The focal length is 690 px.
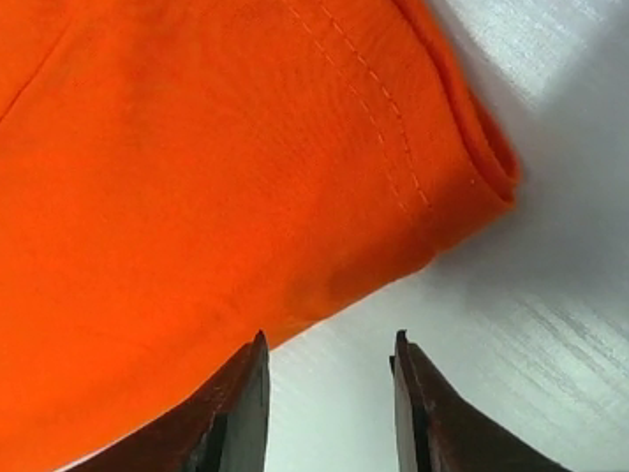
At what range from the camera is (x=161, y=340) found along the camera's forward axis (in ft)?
0.698

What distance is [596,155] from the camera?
128 millimetres

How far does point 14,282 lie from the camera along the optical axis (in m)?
0.241

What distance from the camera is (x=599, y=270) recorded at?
5.38 inches

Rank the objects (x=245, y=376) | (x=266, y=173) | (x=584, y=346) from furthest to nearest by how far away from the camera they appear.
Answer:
(x=266, y=173)
(x=584, y=346)
(x=245, y=376)

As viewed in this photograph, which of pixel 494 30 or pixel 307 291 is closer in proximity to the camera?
pixel 494 30

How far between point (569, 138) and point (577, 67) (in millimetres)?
13

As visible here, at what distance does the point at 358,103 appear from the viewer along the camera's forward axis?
0.482ft

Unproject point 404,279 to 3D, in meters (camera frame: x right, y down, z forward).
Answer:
(0.021, 0.010, 0.163)

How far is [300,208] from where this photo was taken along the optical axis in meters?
0.165

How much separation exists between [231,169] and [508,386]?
0.278ft

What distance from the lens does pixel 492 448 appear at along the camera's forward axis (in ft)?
0.285

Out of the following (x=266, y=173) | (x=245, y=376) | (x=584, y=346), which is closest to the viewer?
(x=245, y=376)

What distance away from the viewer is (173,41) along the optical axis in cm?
16.6

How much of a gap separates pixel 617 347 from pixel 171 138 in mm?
117

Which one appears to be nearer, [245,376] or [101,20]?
[245,376]

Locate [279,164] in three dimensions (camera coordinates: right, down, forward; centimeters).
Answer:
(-0.8, -1.6, 16.3)

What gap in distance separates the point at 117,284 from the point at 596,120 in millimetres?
146

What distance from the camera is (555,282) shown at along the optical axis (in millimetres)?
143

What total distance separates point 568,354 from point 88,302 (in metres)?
0.148

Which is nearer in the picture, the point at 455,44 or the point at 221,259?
the point at 455,44

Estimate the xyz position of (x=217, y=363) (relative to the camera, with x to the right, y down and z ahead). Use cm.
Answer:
(-2.8, 3.8, 20.6)
